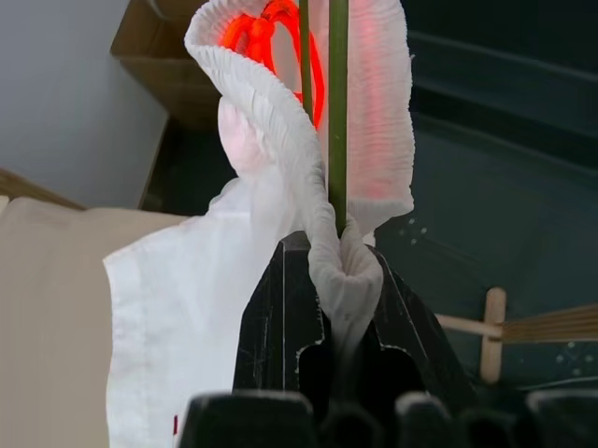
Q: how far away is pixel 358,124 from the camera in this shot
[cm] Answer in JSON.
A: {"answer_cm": 9.8}
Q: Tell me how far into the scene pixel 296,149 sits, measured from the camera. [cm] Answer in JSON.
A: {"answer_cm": 9.0}
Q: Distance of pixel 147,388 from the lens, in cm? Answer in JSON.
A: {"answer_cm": 32.7}
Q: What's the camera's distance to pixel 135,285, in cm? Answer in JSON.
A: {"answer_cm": 36.6}
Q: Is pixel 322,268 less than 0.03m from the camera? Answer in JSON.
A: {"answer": false}
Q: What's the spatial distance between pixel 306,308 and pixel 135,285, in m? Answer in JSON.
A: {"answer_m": 0.346}
